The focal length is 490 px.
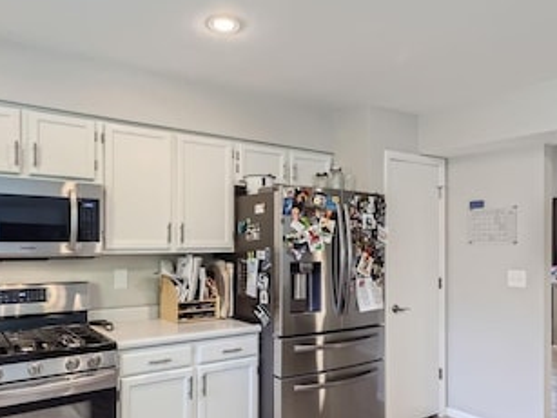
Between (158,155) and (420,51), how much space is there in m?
1.59

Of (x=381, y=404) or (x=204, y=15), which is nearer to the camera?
(x=204, y=15)

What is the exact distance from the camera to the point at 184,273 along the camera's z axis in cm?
314

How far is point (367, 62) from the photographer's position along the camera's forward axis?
114 inches

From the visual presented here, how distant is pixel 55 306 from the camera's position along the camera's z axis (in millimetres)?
2713

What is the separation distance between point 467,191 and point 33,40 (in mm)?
3175

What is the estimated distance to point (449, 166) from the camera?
4119 millimetres

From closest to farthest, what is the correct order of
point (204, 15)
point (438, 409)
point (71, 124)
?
1. point (204, 15)
2. point (71, 124)
3. point (438, 409)

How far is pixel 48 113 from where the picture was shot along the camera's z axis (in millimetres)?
2665

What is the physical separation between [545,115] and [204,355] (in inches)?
99.5

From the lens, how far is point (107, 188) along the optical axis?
9.26ft

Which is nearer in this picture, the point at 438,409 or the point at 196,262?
the point at 196,262

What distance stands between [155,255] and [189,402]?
100 centimetres

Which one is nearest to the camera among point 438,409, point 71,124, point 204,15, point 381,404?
point 204,15

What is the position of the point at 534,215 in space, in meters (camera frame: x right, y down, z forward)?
(1.77, 0.06, 3.53)

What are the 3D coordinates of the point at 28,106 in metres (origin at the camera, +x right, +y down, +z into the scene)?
(-1.34, -0.53, 2.61)

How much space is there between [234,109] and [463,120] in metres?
1.64

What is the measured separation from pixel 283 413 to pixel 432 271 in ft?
5.87

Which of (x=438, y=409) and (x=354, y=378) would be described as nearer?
(x=354, y=378)

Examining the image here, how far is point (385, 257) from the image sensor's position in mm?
3483

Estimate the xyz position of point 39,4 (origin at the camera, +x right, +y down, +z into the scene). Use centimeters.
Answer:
(-105, -88, 218)

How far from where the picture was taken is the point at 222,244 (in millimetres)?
3234

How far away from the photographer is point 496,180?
3.80 meters
